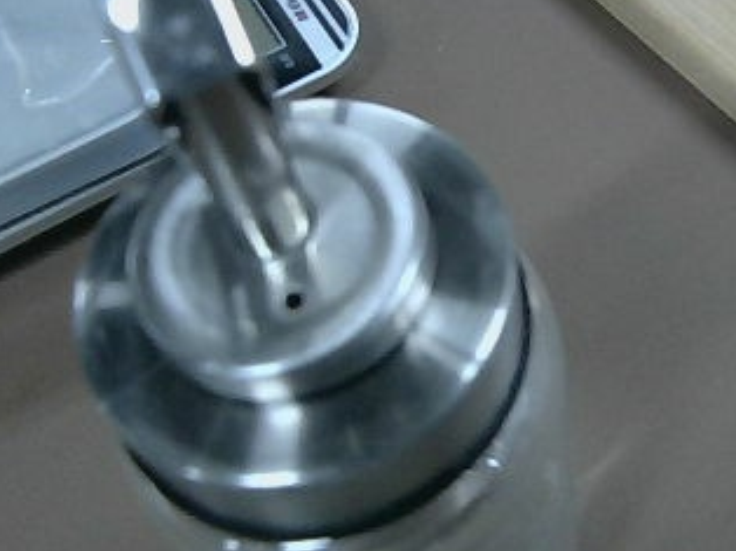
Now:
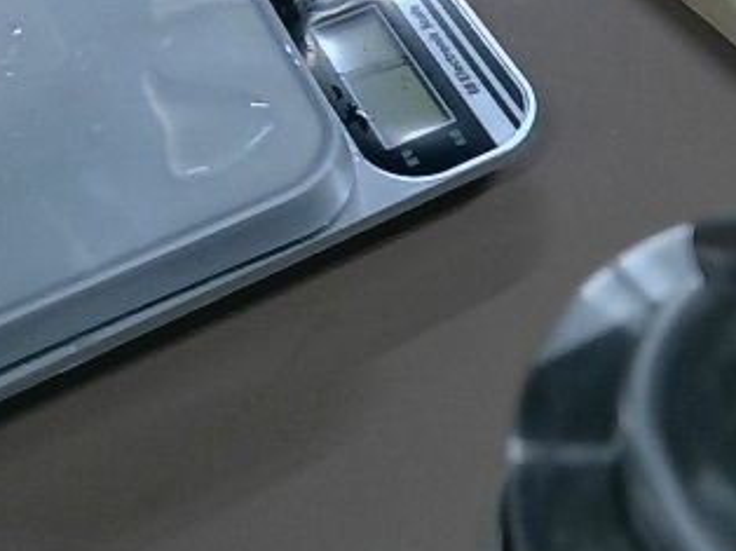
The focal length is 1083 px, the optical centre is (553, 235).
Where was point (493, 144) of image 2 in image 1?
[318, 65]
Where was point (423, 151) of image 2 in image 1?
[258, 74]
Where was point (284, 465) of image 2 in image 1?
hidden
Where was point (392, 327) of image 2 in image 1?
hidden
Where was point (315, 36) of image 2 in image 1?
out of view
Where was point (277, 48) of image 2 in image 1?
out of view
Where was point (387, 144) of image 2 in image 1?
hidden
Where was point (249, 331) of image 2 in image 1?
hidden
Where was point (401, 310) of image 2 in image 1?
hidden
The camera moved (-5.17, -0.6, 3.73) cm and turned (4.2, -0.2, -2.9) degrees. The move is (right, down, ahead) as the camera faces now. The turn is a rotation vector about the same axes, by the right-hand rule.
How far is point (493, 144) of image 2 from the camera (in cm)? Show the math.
Match in image 1: (318, 65)
Lens distortion: small
Corrected for the turn = (318, 65) rotated by (-4.2, 0.2, 2.9) degrees = (331, 134)
Shift in x = 331 − 493 = -162 px
Pixels from centre = 331 − 553 = -222 px
Depth = (focal length × move right − pixels from centre × move ahead) ÷ shift = (1083 × (-5.17) − (-222) × 3.73) ÷ (-162) = (-5599.11 − (-828.06)) ÷ (-162) = -4771.05 ÷ (-162) = 29.5 cm
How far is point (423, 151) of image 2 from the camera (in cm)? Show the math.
Match in image 1: (258, 74)
Lens distortion: small
Corrected for the turn = (258, 74) rotated by (-4.2, 0.2, 2.9) degrees = (271, 140)
Shift in x = 271 − 423 = -152 px
Pixels from centre = 271 − 553 = -282 px
Depth = (focal length × move right − pixels from centre × move ahead) ÷ shift = (1083 × (-5.17) − (-282) × 3.73) ÷ (-152) = (-5599.11 − (-1051.86)) ÷ (-152) = -4547.25 ÷ (-152) = 29.9 cm
